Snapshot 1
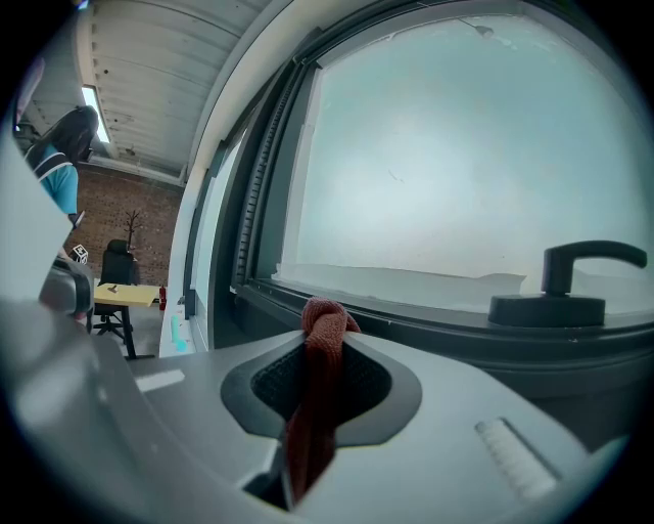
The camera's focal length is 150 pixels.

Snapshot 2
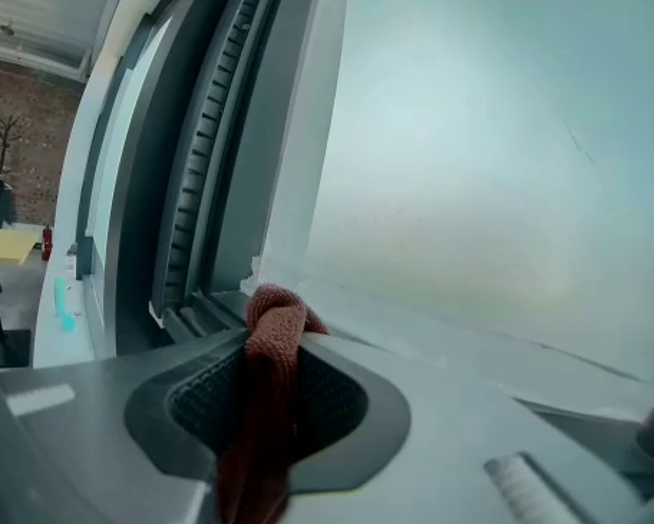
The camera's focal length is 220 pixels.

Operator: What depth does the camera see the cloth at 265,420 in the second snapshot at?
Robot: approximately 89 millimeters
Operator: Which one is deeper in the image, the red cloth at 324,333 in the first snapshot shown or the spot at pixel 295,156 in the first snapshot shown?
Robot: the spot at pixel 295,156 in the first snapshot shown
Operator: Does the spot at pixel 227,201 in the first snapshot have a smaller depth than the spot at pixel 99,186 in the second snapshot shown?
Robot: yes
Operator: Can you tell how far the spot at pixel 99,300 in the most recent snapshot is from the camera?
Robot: approximately 820 millimeters
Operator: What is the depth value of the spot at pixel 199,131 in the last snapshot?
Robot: approximately 121 millimeters
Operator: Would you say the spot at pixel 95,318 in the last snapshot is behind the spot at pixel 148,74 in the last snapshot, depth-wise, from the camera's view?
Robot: yes
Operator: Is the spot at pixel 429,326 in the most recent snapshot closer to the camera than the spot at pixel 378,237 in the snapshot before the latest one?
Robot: yes
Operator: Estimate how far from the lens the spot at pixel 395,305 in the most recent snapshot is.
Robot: approximately 150 millimeters
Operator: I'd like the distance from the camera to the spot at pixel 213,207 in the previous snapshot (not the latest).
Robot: approximately 1191 millimeters
